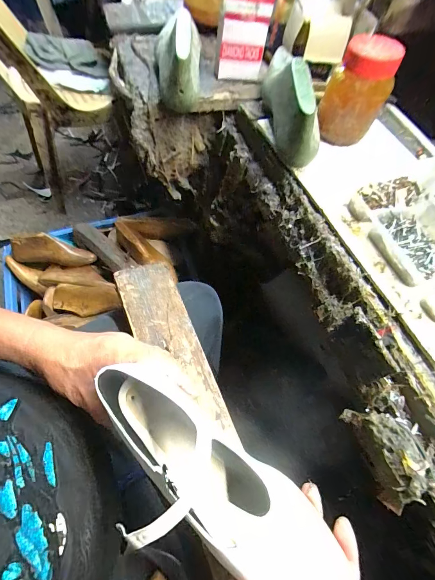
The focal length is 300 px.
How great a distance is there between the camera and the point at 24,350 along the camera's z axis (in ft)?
0.941

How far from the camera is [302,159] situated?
1.381ft

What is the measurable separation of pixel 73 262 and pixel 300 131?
26.21 inches

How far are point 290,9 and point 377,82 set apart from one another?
0.239 meters

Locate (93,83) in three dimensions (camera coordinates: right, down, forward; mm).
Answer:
(-408, -674, 1014)

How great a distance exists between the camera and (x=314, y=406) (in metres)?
0.874

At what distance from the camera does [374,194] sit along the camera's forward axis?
0.395m

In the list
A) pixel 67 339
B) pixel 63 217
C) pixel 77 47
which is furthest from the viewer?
pixel 63 217

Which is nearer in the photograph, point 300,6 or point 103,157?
point 300,6

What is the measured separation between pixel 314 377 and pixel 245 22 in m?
0.837

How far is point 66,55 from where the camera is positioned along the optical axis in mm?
1017

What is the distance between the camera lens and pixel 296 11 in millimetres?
504

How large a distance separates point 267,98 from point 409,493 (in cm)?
55.2

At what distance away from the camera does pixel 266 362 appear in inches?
38.17

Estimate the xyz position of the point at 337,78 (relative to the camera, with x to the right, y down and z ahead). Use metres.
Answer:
(0.158, -0.279, 0.414)

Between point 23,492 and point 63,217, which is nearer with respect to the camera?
point 23,492

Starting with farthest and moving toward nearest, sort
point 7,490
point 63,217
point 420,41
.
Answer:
point 63,217 → point 420,41 → point 7,490

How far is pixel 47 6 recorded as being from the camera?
4.703 feet

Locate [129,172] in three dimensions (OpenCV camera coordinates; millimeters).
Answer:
(-391, -515, 1342)

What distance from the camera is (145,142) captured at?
1.675 feet

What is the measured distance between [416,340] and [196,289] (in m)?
0.325

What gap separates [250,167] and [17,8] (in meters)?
1.809

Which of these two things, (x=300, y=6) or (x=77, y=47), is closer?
(x=300, y=6)
